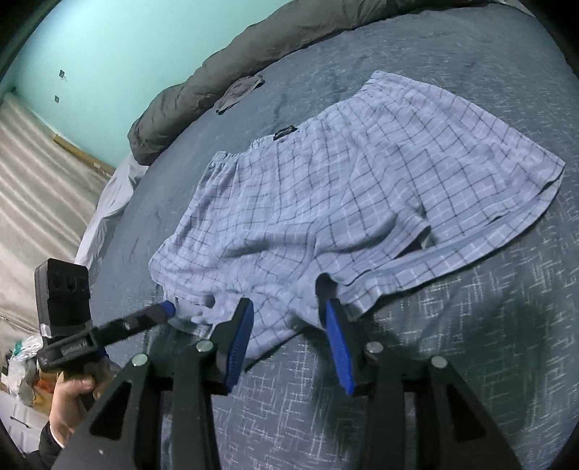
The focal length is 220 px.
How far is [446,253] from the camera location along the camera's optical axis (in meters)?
0.105

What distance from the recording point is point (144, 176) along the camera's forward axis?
2.948ft

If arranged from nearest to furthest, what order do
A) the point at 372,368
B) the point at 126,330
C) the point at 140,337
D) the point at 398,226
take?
the point at 372,368, the point at 398,226, the point at 126,330, the point at 140,337

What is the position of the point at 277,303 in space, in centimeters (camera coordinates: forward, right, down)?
(15.8, -0.9, 4.1)

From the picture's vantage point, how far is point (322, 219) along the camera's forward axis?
0.528 feet

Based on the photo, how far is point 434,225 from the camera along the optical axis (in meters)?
0.117

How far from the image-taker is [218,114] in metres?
0.578

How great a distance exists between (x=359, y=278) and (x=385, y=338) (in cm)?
4.1

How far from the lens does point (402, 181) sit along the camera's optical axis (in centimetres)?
13.4

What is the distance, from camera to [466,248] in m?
0.099

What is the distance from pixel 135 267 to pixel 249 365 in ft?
1.326

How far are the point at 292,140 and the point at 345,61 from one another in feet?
0.897

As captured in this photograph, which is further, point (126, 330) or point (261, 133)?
point (261, 133)

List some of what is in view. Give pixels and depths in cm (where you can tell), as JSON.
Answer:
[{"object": "small grey garment", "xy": [241, 90], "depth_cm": 53.4}, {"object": "dark blue patterned bedcover", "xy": [470, 344]}, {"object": "dark grey rolled duvet", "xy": [224, 76], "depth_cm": 58.4}, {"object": "teal wall", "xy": [119, 54]}]

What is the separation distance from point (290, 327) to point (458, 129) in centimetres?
20.5

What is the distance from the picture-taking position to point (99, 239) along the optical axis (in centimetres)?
72.6

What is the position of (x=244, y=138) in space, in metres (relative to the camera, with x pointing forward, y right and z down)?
(0.353, -0.080, -0.193)

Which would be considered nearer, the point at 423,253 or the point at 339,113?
the point at 423,253
